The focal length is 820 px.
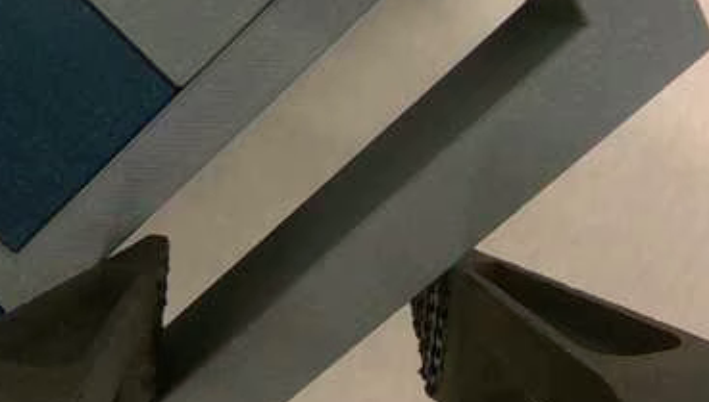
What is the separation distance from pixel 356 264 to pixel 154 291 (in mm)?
29

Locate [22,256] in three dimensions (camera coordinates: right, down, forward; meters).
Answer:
(-0.048, 0.008, 0.114)

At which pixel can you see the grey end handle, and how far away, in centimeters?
(594,22), 10.6 centimeters

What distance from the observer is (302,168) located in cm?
21.3

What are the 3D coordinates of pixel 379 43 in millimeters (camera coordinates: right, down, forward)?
(6, -39, 203)

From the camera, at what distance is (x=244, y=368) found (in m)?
0.120

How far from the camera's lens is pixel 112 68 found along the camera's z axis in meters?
0.105

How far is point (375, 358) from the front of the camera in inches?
9.21

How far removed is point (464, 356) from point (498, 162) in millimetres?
28

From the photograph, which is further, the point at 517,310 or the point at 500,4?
the point at 500,4

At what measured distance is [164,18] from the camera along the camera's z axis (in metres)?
0.103

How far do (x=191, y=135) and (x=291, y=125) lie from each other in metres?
0.100

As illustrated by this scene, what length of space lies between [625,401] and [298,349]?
0.050 meters

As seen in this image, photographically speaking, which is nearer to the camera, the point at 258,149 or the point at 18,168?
the point at 18,168

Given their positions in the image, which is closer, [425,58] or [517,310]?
[517,310]

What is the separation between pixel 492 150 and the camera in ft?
0.366

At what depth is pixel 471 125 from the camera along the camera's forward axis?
11.0 cm

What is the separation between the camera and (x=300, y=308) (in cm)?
11.7
